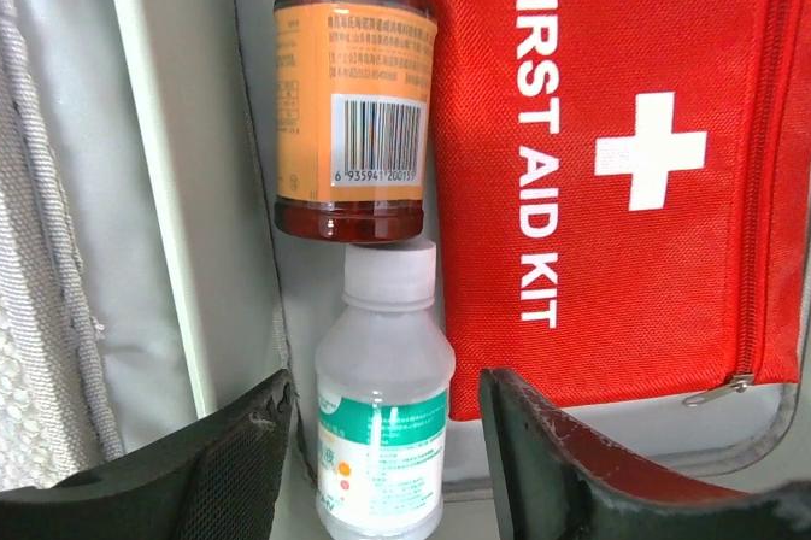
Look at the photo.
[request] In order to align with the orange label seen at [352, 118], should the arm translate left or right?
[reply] left
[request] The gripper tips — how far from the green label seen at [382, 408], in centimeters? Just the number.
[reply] 1.4
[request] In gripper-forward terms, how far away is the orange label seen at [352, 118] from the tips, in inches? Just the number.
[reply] 1.6
